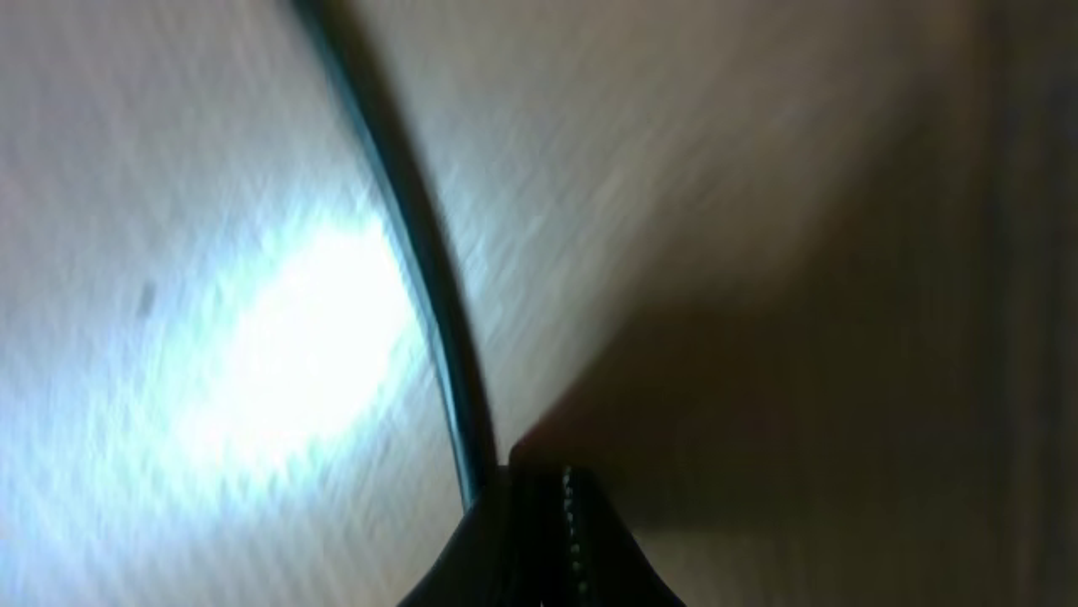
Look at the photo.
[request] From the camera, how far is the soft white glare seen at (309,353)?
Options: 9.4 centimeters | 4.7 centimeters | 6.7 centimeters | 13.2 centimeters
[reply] 9.4 centimeters
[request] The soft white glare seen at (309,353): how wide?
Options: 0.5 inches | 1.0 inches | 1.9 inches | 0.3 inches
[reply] 1.0 inches
